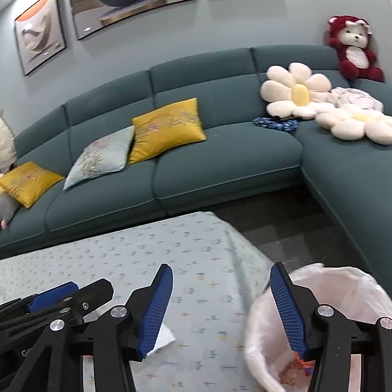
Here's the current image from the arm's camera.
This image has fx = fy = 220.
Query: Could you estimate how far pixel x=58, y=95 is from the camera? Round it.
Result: 56 inches
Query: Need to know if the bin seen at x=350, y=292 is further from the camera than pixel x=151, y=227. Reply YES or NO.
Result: NO
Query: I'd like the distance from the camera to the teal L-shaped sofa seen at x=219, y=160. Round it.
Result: 37 inches
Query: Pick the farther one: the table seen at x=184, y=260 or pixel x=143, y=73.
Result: Pixel x=143, y=73
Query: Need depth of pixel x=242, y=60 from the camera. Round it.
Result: 51 inches
